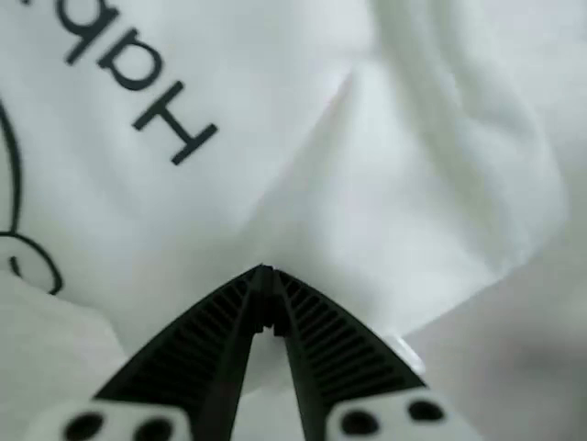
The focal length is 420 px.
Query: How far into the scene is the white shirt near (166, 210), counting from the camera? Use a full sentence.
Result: The depth at the white shirt near (166, 210) is 14.3 cm.
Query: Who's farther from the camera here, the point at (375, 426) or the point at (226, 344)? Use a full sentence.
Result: Seen from the camera, of the point at (375, 426) and the point at (226, 344) the further one is the point at (226, 344).
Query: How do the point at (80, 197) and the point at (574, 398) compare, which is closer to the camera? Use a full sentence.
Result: In this photo, of the point at (80, 197) and the point at (574, 398), the one closer to the camera is the point at (80, 197).
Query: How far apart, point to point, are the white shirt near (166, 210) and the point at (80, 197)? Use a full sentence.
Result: The point at (80, 197) lies at a distance from the white shirt near (166, 210) of about 2.9 cm.
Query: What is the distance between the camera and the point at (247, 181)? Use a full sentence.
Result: The point at (247, 181) sits 13.7 cm from the camera.
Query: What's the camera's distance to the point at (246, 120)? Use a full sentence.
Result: Relative to the camera, the point at (246, 120) sits at a depth of 12.8 cm.
